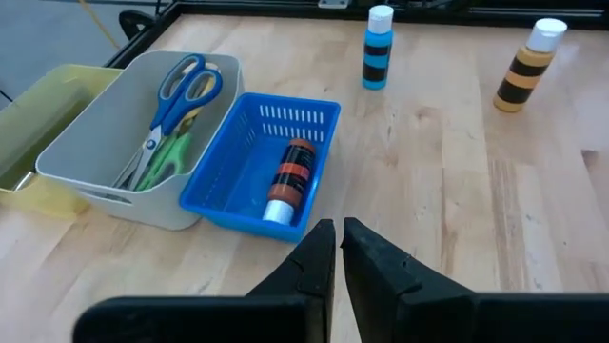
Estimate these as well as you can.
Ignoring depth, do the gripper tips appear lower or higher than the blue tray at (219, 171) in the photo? The gripper tips are lower in the photo.
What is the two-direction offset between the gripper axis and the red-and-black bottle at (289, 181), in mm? It's 27 millimetres to the left and 52 millimetres down in the gripper's frame.
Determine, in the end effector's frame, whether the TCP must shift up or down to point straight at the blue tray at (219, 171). In the tool frame, pointing straight at the blue tray at (219, 171) requires the gripper to move down.
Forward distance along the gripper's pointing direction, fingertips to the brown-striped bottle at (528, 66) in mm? 248 millimetres.
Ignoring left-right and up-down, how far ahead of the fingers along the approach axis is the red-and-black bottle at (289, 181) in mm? 179 millimetres more.
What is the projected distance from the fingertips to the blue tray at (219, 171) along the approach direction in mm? That'd be 198 millimetres.
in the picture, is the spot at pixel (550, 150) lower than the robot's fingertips No.
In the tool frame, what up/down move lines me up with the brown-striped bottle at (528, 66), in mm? The gripper should go 53 millimetres up.
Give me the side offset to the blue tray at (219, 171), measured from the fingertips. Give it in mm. 100 millimetres to the left, approximately.
